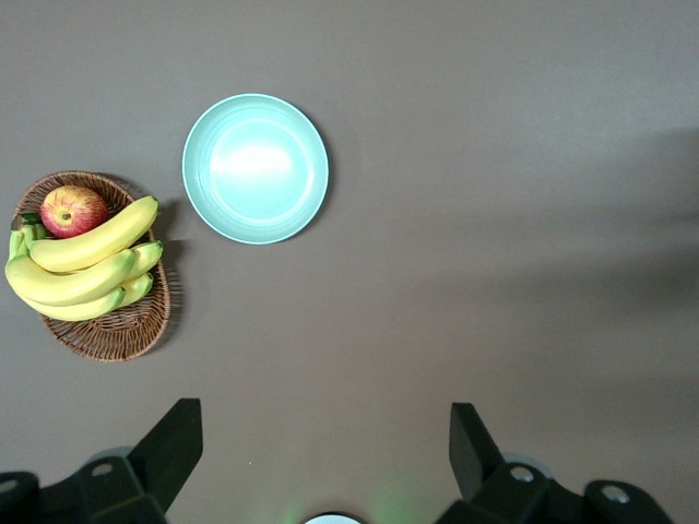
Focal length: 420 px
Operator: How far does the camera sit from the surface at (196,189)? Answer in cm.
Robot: It's about 57.8 cm away.
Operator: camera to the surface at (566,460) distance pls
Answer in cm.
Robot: It's 66.5 cm away.
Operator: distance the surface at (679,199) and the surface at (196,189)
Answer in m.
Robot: Best guess: 0.666 m.
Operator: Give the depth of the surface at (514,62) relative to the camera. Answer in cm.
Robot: Somewhere near 54.9 cm.
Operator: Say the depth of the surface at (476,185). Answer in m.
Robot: Around 0.583 m.
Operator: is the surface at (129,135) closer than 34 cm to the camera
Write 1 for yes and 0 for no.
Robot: 0
